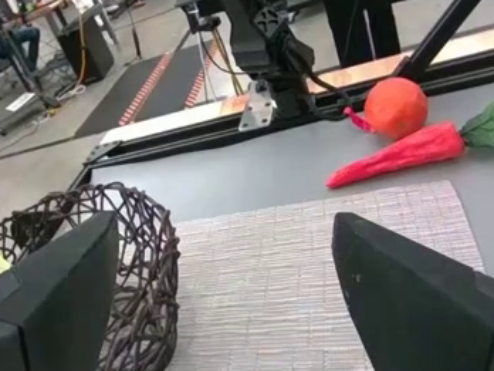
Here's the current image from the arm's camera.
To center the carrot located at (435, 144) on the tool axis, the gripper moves 248 mm right and 101 mm down.
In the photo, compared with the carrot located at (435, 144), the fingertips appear lower.
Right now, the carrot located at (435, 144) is 444 mm from the gripper tips.
